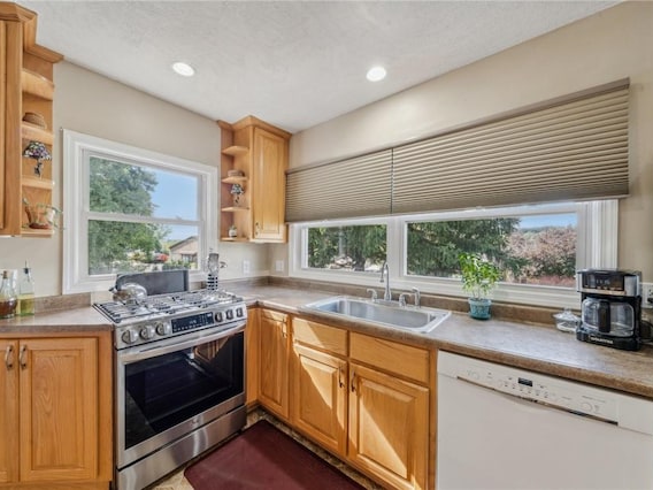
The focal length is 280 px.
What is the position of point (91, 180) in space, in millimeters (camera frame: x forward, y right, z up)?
(1870, -1650, 455)

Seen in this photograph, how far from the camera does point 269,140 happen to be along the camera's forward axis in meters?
2.69

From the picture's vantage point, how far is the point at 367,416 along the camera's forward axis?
62.2 inches

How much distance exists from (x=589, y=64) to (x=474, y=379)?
1678 millimetres

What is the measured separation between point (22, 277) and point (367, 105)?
2598 mm

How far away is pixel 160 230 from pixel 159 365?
115cm

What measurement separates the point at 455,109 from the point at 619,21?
0.76 m

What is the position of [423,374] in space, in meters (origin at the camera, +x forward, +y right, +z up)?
(1.39, 0.46, -0.62)

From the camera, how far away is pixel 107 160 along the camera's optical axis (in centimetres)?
194

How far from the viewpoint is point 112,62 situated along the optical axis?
5.64ft

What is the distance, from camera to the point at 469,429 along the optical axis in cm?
127

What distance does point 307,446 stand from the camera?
6.15 ft

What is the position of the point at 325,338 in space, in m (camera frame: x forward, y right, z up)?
(1.74, -0.01, -0.58)

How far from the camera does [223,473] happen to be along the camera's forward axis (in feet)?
5.35

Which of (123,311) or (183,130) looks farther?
(183,130)

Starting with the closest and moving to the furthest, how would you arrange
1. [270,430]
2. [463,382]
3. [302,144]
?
[463,382], [270,430], [302,144]

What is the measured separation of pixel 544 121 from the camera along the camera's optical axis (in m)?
1.61

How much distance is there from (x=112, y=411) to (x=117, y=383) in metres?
0.16

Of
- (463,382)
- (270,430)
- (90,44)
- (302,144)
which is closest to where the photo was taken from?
(463,382)

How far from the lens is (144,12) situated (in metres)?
1.36

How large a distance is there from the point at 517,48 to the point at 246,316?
2.38 m

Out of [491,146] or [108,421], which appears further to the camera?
[491,146]
